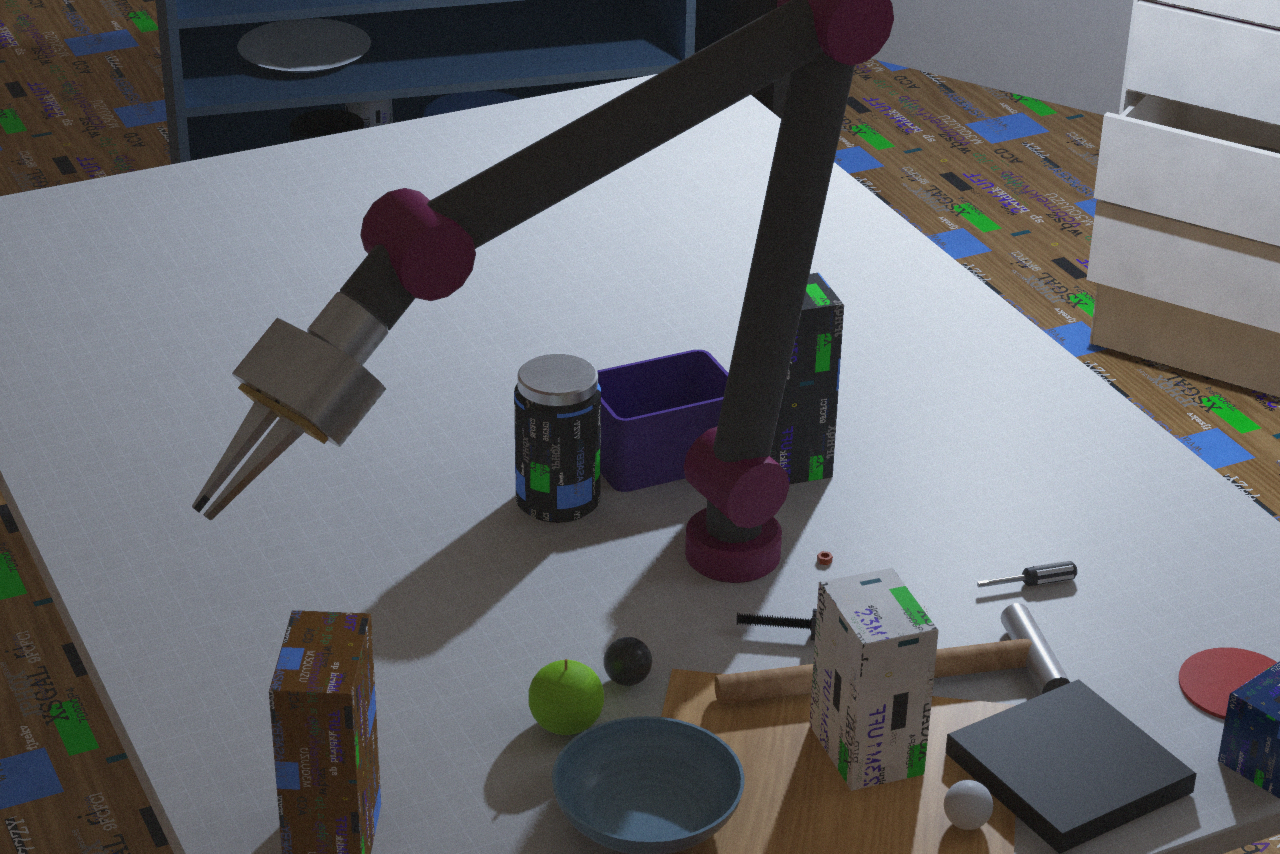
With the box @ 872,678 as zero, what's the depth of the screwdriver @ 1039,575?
0.30 metres
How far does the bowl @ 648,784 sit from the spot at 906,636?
0.25 metres
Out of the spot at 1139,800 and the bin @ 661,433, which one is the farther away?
the bin @ 661,433
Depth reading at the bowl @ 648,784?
2.04 metres
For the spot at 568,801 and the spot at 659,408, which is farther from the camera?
the spot at 659,408
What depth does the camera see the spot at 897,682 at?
1.99 metres
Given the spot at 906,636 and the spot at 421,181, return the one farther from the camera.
the spot at 421,181
